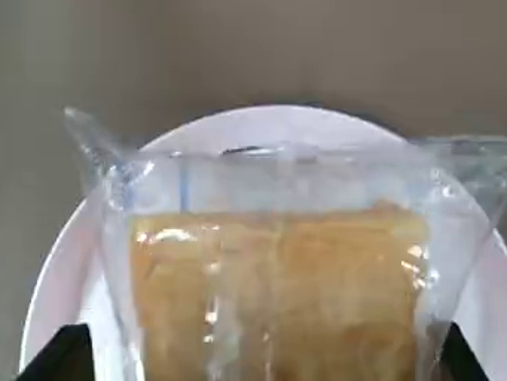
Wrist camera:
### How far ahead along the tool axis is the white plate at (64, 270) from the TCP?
About 0.061 m.

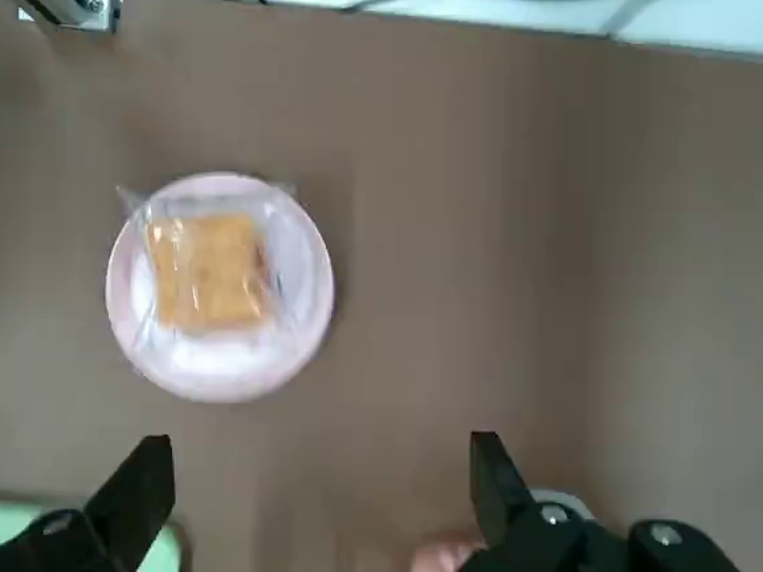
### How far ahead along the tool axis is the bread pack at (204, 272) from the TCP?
About 0.197 m.

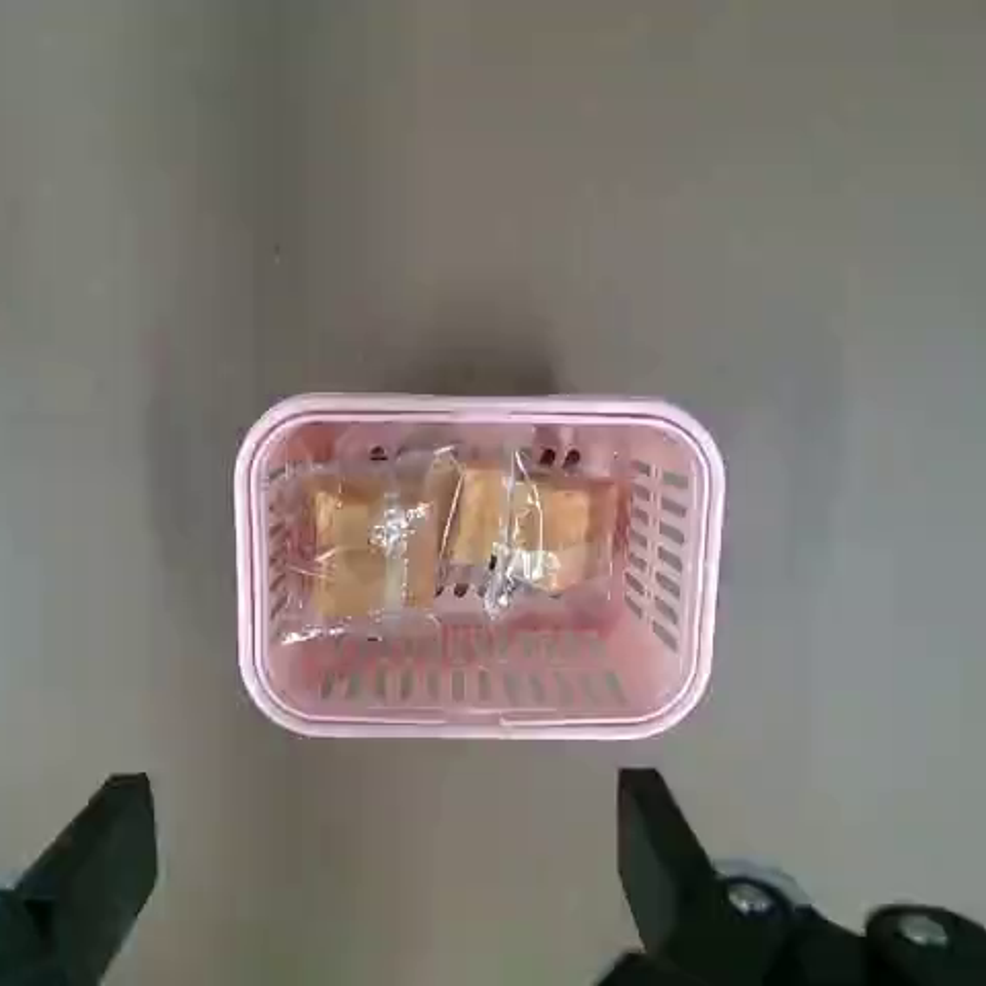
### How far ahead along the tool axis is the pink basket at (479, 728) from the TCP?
About 0.290 m.

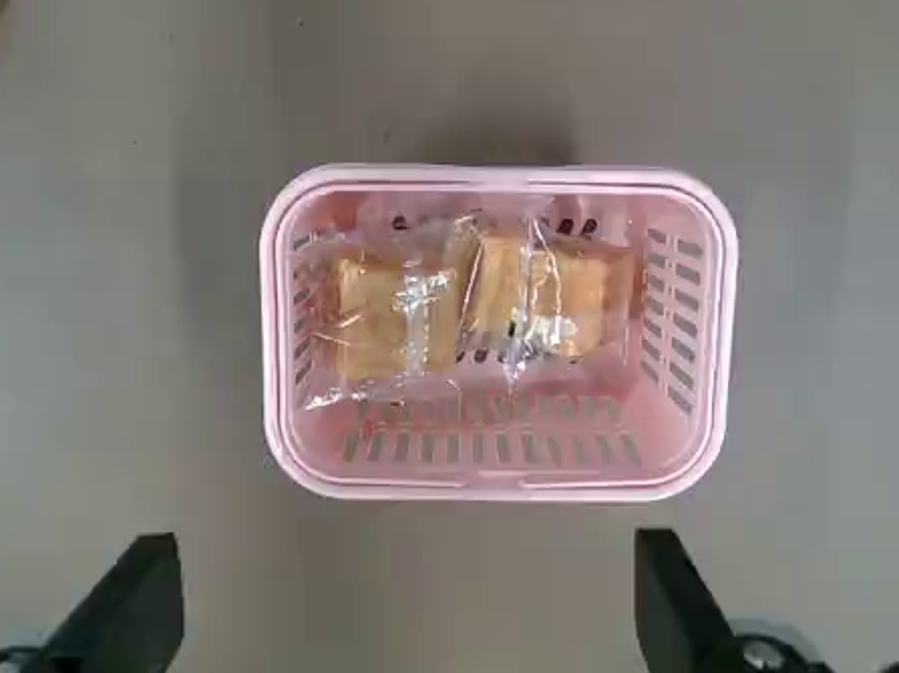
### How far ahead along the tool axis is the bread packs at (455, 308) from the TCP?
About 0.334 m.

